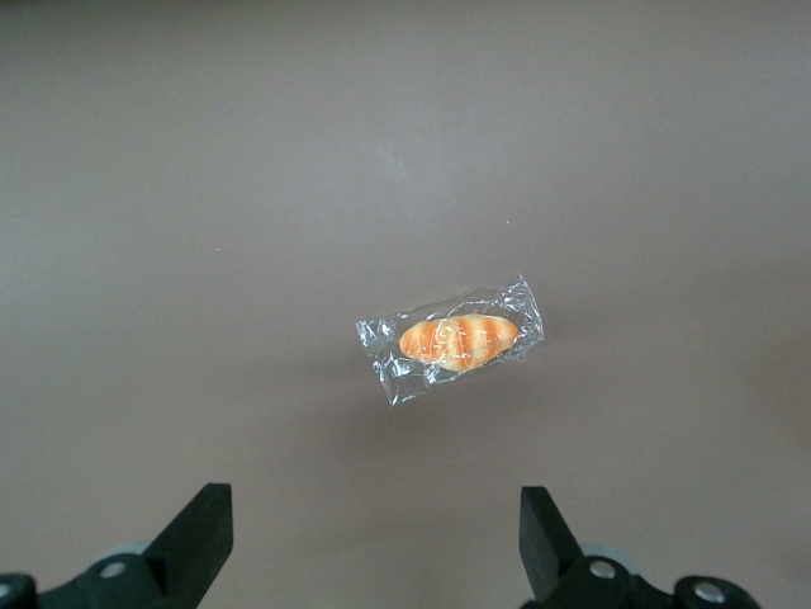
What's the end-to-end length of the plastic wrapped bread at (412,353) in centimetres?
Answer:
It's 20.3 centimeters long.
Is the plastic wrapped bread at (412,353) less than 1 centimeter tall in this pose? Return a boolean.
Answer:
false
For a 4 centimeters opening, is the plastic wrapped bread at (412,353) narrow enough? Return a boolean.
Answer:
false
